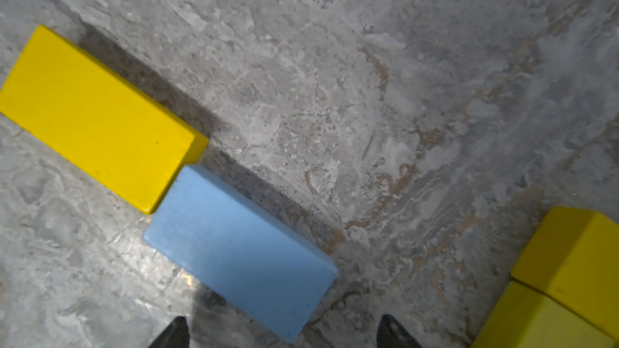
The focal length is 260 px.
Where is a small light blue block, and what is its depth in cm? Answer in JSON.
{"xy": [209, 229], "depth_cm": 8.5}
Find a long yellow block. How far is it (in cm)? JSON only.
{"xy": [583, 261], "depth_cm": 8.5}
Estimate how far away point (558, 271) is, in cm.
8.5
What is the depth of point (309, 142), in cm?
10.0
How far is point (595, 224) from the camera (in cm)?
8.5
